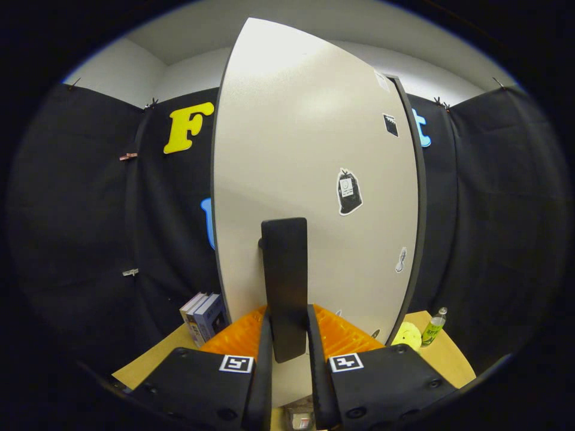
Query: Is pixel (172,219) farther from the camera than pixel (403,278)? Answer yes or no.
Result: yes
Query: How far is pixel (457,239) located from pixel (190,143) (centimetres)?
Result: approximately 155.2 cm
Query: Need depth of pixel (457,239) from the camera. Answer in centimetres.
Result: approximately 79.8 cm
Query: What's the range from the camera to pixel (184,283) (centimetres)?
Result: approximately 85.2 cm
Query: Can you tell how far pixel (140,294) is from the camera (centimetres)?
Result: approximately 75.7 cm
Query: How far off is pixel (183,171) from pixel (403,278) (centimetres)?
Result: approximately 97.4 cm
Query: dist pixel (184,283) to pixel (172,219) (centimetres)?
Result: approximately 37.8 cm
